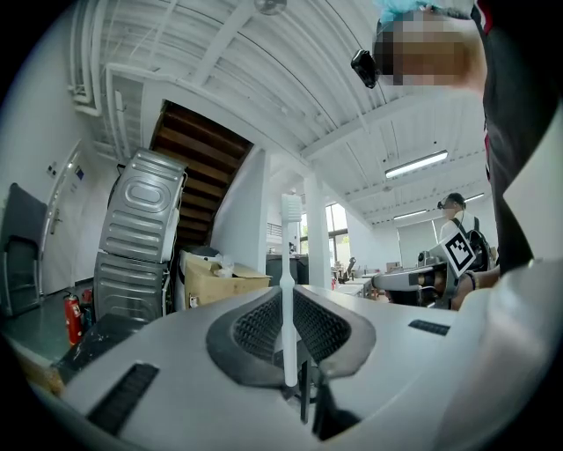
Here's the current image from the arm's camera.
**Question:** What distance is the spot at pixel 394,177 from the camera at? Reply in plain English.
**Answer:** Somewhere near 2.39 metres.

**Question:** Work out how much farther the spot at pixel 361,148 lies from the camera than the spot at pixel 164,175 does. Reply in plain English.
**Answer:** 0.99 metres farther.

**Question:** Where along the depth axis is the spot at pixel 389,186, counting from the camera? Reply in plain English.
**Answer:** Close to 2.19 metres.

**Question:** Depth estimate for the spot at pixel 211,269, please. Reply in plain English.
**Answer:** Looks like 1.17 metres.

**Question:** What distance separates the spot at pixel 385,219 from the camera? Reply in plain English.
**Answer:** Somewhere near 4.92 metres.

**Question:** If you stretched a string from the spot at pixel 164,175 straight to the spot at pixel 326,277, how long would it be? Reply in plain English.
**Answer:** My estimate is 2.04 metres.

